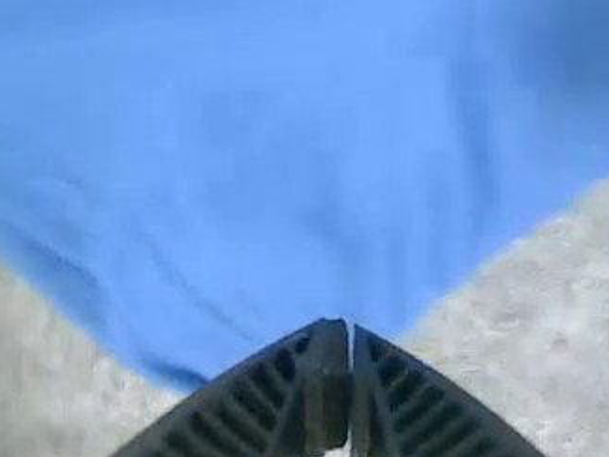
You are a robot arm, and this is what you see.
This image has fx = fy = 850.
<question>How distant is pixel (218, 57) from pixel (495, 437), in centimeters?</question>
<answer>14.4 centimeters</answer>
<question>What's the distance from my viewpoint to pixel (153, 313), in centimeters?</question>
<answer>24.8 centimeters</answer>
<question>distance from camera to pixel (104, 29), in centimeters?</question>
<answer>22.2 centimeters</answer>
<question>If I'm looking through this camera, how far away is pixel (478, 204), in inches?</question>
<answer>8.8 inches</answer>
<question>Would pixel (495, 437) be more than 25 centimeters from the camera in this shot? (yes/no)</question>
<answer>no</answer>
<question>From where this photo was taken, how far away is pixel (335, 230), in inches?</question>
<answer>9.1 inches</answer>
